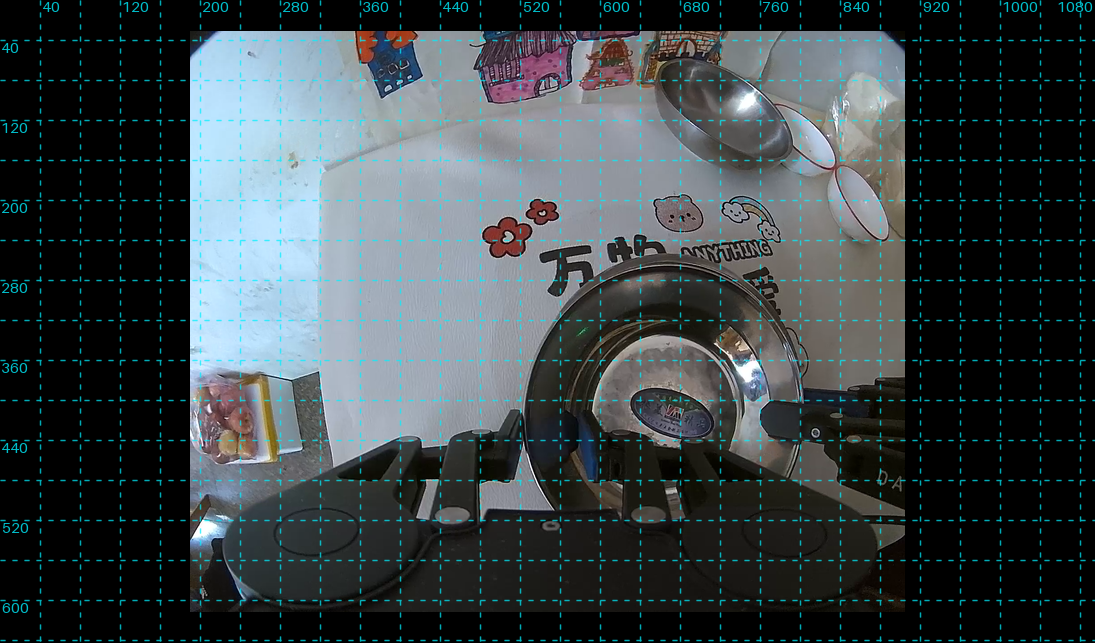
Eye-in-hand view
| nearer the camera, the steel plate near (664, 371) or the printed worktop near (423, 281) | the steel plate |
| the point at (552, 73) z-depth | 22 centimeters |
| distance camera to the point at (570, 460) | 15 centimeters |
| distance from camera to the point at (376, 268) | 22 centimeters |
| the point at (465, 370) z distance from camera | 20 centimeters |
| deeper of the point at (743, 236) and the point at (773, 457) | the point at (743, 236) |
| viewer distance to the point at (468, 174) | 23 centimeters |
